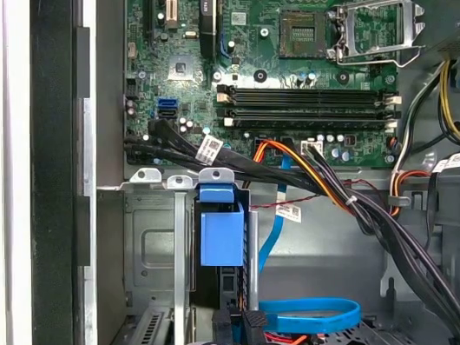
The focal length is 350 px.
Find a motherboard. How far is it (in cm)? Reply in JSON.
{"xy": [231, 61], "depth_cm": 30.8}
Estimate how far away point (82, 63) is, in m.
0.155
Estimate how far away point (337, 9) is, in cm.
30.9
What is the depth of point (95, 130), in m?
0.157
